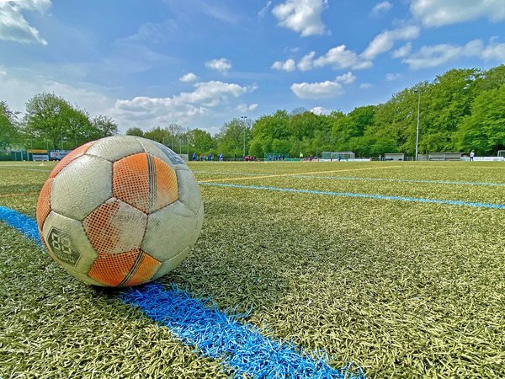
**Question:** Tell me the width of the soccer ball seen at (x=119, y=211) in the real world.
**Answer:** Approximately 22.0 centimetres

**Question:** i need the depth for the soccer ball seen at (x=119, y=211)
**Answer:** Approximately 44.9 centimetres

